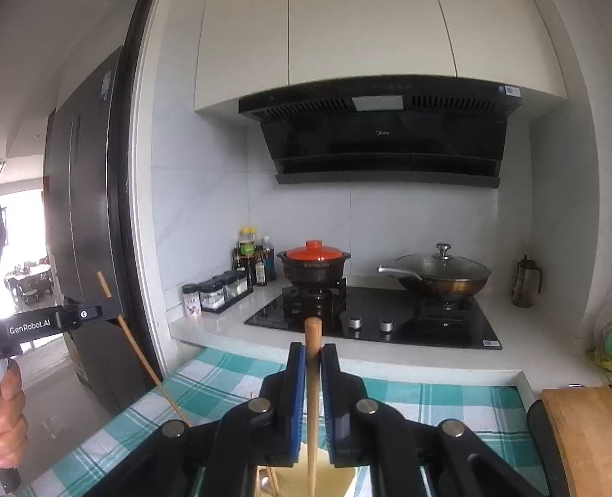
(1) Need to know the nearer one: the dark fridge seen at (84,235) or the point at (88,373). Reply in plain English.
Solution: The dark fridge seen at (84,235) is in front.
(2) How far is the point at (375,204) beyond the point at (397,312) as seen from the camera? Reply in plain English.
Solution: It's 10.5 inches farther away.
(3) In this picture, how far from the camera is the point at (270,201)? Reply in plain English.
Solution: Depth: 50.0 inches.
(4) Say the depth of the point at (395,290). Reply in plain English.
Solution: I'd estimate 41.9 inches.
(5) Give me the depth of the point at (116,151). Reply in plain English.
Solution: I'd say 27.6 inches.
